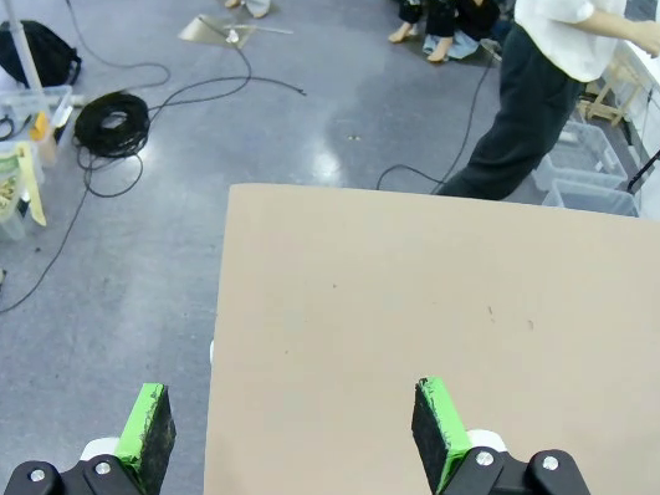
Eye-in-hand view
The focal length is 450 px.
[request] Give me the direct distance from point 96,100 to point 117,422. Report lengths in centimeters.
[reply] The real-world distance between point 96,100 and point 117,422 is approximately 145.7 cm.
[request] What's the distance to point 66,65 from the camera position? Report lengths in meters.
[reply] Along the camera's viewing axis, point 66,65 is 1.892 m out.
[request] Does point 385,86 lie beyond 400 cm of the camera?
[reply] No
